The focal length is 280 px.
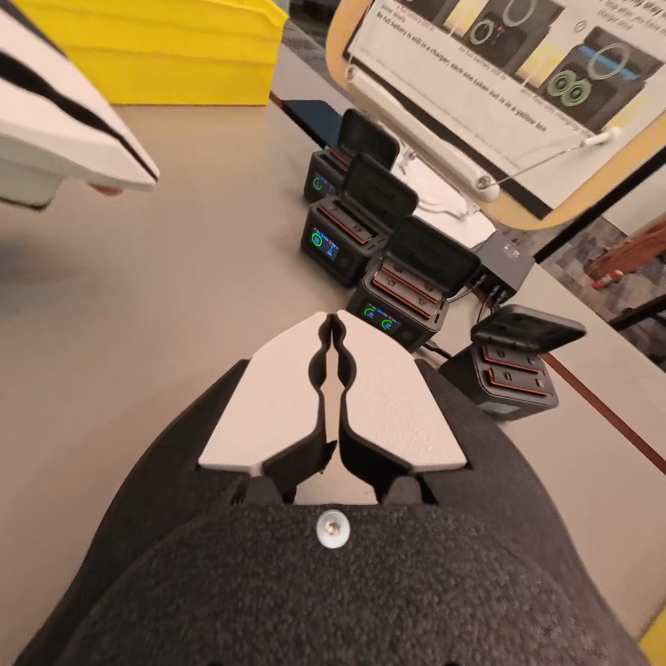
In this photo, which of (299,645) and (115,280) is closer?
(299,645)

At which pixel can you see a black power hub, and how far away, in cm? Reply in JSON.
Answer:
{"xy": [504, 263], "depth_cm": 35.3}

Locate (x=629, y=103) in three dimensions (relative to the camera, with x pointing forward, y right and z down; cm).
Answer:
(21.4, 22.7, -17.6)

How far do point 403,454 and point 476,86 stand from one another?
34.1 cm

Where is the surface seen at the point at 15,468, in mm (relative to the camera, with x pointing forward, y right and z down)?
(148, -168, 72)

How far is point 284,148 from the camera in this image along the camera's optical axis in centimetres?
38.6

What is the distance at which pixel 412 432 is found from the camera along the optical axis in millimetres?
71

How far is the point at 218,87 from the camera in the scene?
1.218 feet

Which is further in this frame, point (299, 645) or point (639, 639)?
point (639, 639)

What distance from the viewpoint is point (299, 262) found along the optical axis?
11.25 inches

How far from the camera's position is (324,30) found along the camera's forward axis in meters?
3.251

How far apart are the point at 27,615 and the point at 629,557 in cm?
39.4

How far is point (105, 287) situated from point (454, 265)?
279 millimetres

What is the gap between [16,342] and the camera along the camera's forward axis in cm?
17.7

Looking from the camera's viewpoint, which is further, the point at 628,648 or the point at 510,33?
the point at 510,33

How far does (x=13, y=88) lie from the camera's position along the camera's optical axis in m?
0.111

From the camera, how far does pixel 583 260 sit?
7.168ft

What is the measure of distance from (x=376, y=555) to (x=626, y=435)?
1.323 feet
